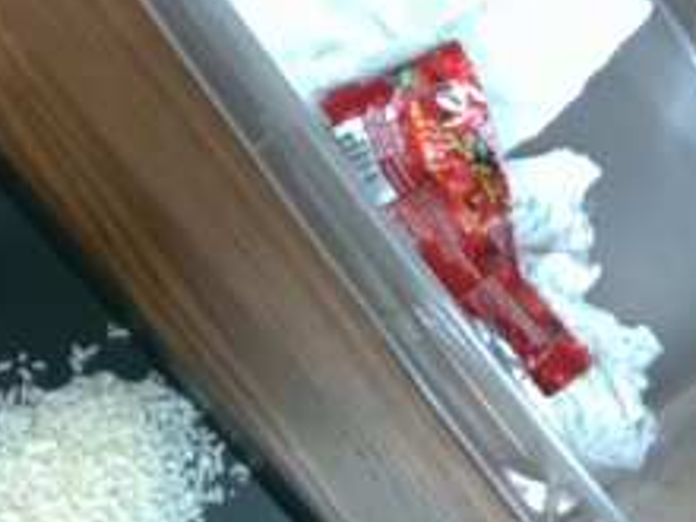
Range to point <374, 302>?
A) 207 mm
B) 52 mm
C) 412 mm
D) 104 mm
C
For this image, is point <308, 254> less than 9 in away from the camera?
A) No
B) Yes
A
